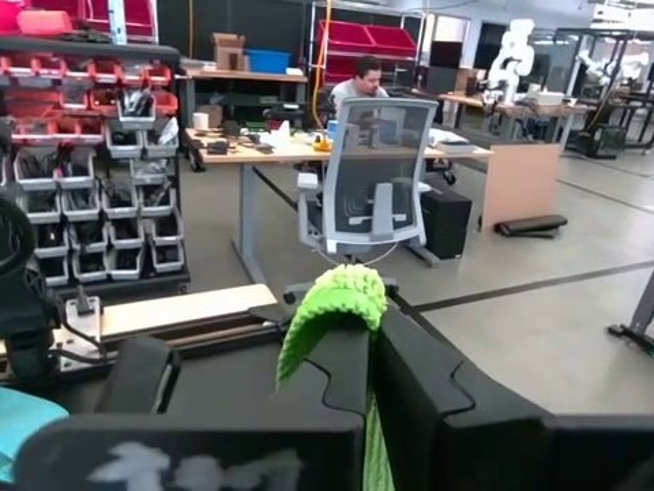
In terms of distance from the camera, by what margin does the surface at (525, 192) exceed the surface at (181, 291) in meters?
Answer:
1.24 metres
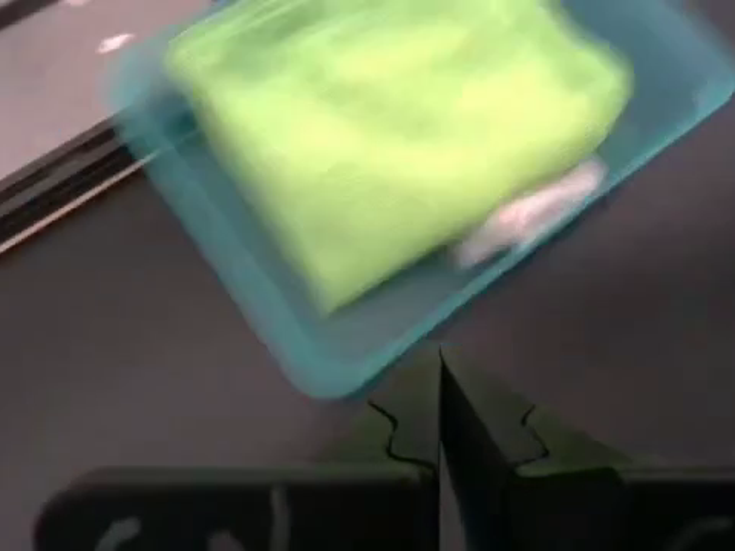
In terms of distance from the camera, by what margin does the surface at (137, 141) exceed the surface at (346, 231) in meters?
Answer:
0.04 metres
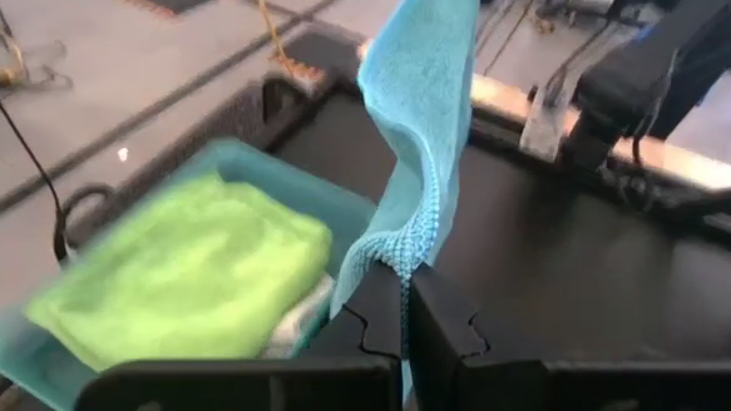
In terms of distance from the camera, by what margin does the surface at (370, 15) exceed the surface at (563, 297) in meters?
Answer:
2.21 metres
